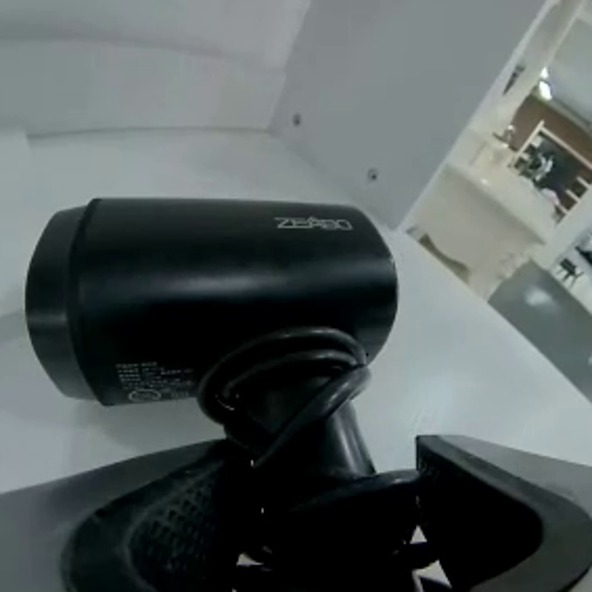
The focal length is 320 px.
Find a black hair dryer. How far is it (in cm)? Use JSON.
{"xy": [218, 302], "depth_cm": 9.8}
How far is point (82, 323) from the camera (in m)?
0.085
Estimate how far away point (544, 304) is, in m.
2.685
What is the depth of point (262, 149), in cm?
35.1
